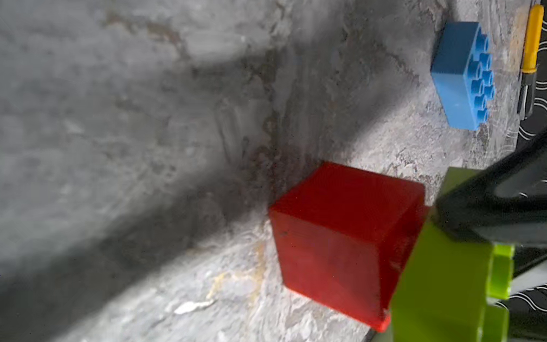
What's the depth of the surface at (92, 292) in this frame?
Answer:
7.9 centimeters
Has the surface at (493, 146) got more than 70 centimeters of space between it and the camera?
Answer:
No
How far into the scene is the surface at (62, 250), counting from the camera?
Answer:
7.5 centimeters
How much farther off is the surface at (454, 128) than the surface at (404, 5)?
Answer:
9.4 centimeters
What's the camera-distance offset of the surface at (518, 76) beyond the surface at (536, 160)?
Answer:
32.6 centimeters
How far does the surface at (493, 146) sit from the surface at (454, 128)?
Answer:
18.6 centimeters
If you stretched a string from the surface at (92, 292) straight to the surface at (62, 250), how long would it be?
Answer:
1.0 centimeters
